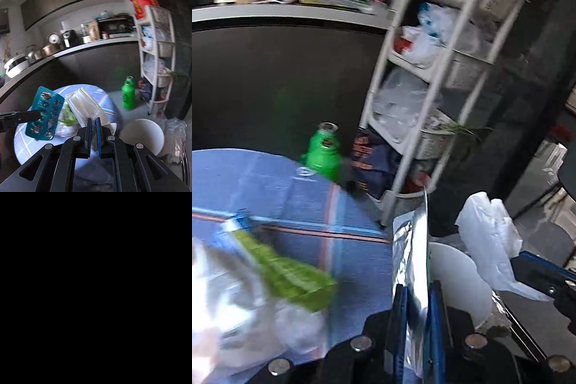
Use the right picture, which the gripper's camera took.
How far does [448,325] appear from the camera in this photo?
3.21 inches

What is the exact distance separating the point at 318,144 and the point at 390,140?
10.42 inches

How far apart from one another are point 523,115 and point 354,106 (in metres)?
0.794

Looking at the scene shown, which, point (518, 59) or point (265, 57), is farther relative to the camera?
point (265, 57)

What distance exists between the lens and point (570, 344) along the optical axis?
0.938 meters

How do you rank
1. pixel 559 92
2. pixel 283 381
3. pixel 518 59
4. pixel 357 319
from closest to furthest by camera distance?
pixel 283 381 → pixel 357 319 → pixel 559 92 → pixel 518 59

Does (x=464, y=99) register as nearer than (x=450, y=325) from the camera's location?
No

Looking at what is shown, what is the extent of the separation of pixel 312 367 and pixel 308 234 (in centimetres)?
28.4

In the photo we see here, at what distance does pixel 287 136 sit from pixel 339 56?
42.9 centimetres

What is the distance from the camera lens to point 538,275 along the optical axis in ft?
0.520

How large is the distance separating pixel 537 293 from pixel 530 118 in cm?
73.9

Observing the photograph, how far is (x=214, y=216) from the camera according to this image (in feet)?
1.041

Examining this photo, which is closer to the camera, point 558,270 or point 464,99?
point 558,270

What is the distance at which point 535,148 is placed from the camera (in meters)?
0.782

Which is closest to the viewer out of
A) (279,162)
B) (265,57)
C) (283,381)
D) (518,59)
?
(283,381)

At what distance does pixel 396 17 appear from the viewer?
840 mm

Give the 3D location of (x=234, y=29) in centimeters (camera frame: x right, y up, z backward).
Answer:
(-56.5, 60.5, -74.3)

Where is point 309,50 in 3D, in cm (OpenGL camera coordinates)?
(-31.7, 58.1, -96.1)

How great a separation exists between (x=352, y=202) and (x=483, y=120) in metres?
0.680

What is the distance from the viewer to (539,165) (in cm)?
258.3

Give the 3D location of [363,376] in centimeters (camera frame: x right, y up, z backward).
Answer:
(-0.7, -5.1, -6.2)

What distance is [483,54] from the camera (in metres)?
0.749

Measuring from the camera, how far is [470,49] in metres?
0.693
